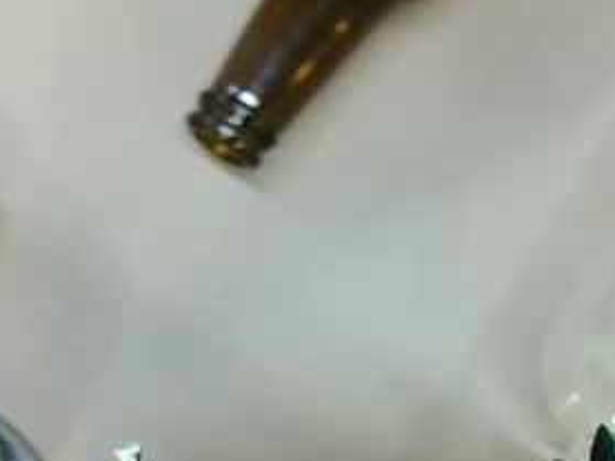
Could you tell me how far apart the spot at (398,198) and the spot at (434,218) really are? Approximately 1.3 centimetres.
Estimate depth: the spot at (218,404). Approximately 24.5 centimetres.
At what distance from the camera does the spot at (440,442) appear? Approximately 24.8 centimetres.
Please tell me the depth of the spot at (316,202) as seen from the camera. Approximately 25.6 centimetres.
the spot at (496,107) further than 10 centimetres from cam
Reply YES or NO. YES.
